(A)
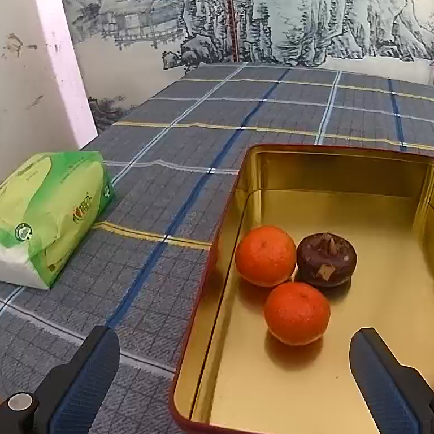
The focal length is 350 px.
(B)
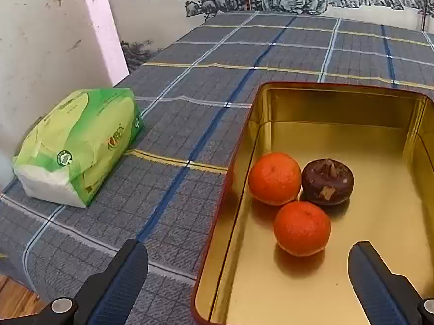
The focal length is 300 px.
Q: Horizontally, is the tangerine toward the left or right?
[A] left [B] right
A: [B] right
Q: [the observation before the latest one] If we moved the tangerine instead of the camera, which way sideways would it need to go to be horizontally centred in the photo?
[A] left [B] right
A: [A] left
